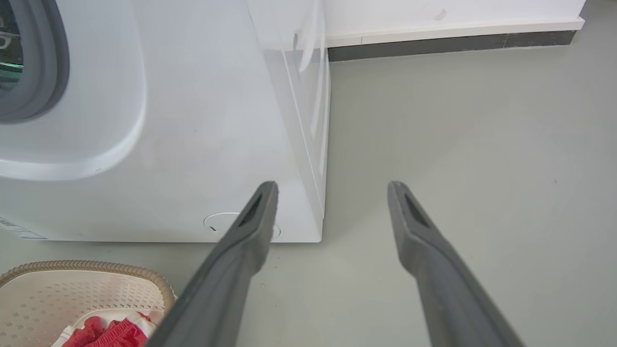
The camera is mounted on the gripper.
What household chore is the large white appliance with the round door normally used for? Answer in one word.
Laundry
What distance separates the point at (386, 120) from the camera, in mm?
653 mm.
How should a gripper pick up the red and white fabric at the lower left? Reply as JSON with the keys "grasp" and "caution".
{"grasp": "pinch a raised fold of the fabric from above", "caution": "avoid catching the rim of the container around it"}
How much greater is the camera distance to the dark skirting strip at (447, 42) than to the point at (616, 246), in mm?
356 mm.
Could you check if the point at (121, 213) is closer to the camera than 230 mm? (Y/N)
N.
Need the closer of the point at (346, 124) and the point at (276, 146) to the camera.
The point at (276, 146).
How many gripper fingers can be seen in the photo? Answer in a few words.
Two gripper fingers
